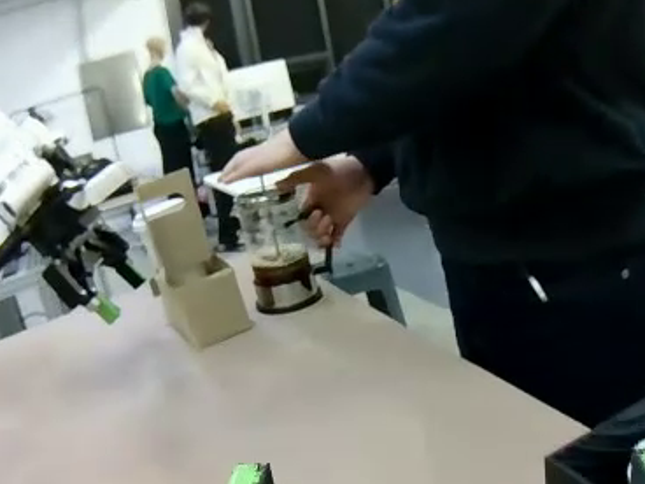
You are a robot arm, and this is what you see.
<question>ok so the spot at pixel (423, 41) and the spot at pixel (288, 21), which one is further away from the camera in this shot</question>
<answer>The spot at pixel (288, 21)</answer>
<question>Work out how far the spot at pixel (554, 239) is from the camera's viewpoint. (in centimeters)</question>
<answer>64 centimeters</answer>
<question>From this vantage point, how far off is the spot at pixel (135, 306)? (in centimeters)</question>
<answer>108 centimeters</answer>
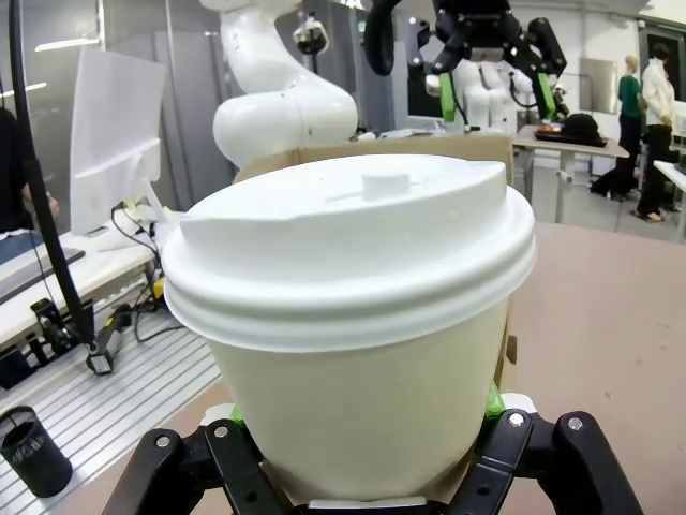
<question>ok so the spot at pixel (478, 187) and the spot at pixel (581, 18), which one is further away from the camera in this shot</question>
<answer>The spot at pixel (581, 18)</answer>
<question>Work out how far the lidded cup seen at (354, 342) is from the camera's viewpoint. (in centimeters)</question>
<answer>6 centimeters</answer>
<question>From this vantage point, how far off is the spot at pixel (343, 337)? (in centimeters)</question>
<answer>6 centimeters</answer>
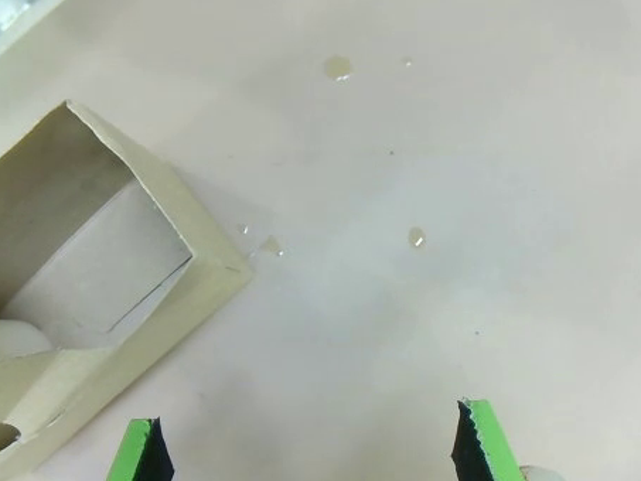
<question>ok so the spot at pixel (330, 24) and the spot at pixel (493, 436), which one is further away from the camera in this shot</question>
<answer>The spot at pixel (330, 24)</answer>
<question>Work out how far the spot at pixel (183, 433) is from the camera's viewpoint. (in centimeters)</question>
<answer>24 centimeters</answer>
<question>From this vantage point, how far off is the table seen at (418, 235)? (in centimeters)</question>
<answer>24 centimeters</answer>
